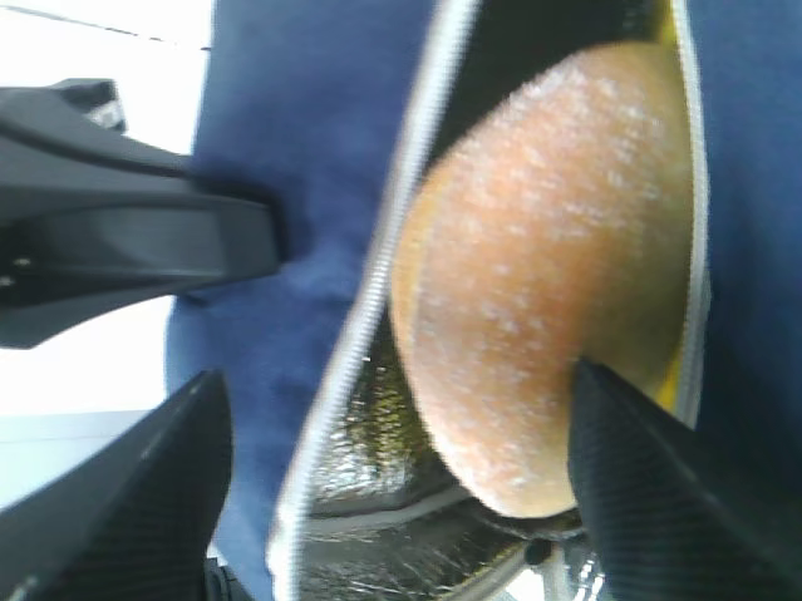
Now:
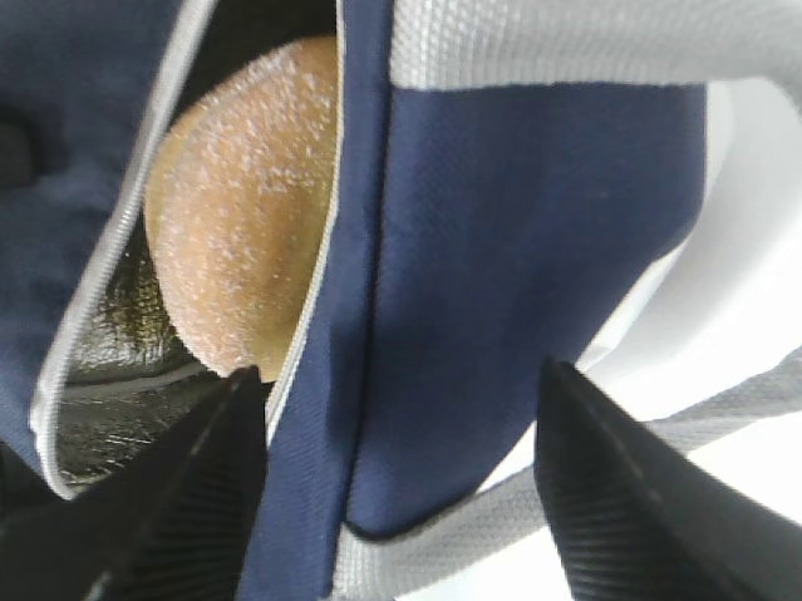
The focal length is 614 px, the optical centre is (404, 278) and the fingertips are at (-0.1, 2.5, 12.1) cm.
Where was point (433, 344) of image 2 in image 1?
out of view
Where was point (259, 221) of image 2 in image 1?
[553, 279]
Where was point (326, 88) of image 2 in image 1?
[631, 93]
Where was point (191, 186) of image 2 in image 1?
[457, 242]
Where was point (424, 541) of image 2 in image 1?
out of view
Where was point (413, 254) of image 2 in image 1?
out of view
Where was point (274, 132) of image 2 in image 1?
[565, 156]
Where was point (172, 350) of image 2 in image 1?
[414, 477]
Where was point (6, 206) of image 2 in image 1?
[249, 298]
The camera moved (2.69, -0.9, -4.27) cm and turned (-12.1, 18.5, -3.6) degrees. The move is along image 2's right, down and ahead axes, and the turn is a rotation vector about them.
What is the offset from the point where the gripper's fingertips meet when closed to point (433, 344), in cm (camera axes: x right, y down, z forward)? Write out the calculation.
Match in image 1: out of view, so can't triangulate
Depth ≈ 11.8 cm
Right of the camera = (x - centre x) · depth / focal length = (433 - 404) · 11.8 / 614 = 0.6 cm
Down from the camera = (y - centre y) · depth / focal length = (344 - 278) · 11.8 / 614 = 1.3 cm
From the fingertips = (right, down, depth) - fingertips = (0.6, 1.3, 11.8) - (-0.1, 2.5, 12.1) = (0.7, -1.2, -0.3) cm
Would closing now pinch that exact spot? maybe
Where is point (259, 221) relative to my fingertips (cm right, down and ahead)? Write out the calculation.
Match in image 1: (553, 279)
Lens distortion: small
With the camera's turn undone = (553, 279) rotated by (12.1, -18.5, 3.6) degrees = (356, 151)
Shift in x = 356 - 259 = 97 px
Pixels from centre = 356 - 404 = -48 px
Depth = (focal length · move right - pixels from centre · move ahead) / shift = (614 · 2.69 - (-48) · (-4.27)) / 97 = (1651.66 - 204.96) / 97 = 1446.7 / 97 = 14.9 cm
Right of the camera = (x - centre x) · depth / focal length = (259 - 404) · 14.9 / 614 = -3.5 cm
Down from the camera = (y - centre y) · depth / focal length = (221 - 278) · 14.9 / 614 = -1.4 cm
From the fingertips = (right, down, depth) - fingertips = (-3.5, -1.4, 14.9) - (-0.1, 2.5, 12.1) = (-3.4, -3.9, 2.8) cm
Would closing now pinch that exact spot? no
